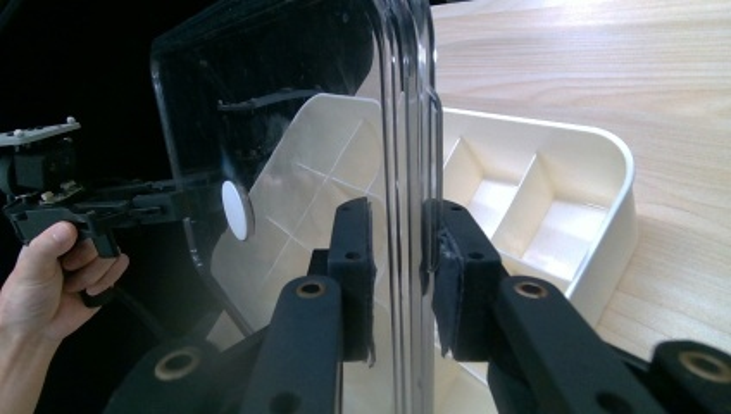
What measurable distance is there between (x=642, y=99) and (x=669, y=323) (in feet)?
0.467

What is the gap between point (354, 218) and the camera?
0.331 feet

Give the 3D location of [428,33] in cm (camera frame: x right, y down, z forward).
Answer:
(1.3, -3.6, 7.8)

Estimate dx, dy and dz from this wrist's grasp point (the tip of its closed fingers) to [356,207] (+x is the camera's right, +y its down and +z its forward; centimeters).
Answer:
(-1.2, -0.6, 0.1)

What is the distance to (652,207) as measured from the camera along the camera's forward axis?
0.212 m

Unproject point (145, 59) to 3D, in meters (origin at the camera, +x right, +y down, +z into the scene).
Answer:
(-0.569, -0.379, 0.964)

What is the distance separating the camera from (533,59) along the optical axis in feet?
1.022

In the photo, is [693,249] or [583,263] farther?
[693,249]

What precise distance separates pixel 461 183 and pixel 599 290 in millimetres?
119

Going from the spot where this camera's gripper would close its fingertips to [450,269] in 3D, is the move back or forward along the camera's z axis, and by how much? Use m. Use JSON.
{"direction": "back", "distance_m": 0.031}

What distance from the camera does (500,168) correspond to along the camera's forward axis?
0.265 meters

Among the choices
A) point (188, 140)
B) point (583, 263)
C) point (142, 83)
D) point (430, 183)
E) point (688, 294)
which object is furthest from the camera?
point (142, 83)

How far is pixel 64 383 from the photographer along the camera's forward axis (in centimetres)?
107.7

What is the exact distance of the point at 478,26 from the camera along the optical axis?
14.64 inches

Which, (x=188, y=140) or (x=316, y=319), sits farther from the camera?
(x=188, y=140)

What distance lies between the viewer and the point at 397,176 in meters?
0.084

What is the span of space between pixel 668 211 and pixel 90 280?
42.2 centimetres

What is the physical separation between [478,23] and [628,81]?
0.169 m

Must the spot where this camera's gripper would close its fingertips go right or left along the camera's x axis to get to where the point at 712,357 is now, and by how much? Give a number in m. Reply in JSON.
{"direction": "right", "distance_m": 0.043}

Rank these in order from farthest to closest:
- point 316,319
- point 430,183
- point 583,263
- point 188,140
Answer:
point 188,140 > point 583,263 > point 430,183 > point 316,319

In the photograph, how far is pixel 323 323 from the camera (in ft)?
0.202

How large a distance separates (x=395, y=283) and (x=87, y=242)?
320 mm

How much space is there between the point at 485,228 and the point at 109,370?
133.5 cm

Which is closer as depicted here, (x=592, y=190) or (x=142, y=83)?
(x=592, y=190)

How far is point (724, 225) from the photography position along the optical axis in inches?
7.45

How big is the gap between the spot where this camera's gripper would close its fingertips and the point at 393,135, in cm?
3.8

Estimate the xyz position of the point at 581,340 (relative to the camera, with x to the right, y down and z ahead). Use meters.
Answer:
(0.033, 0.020, 0.056)
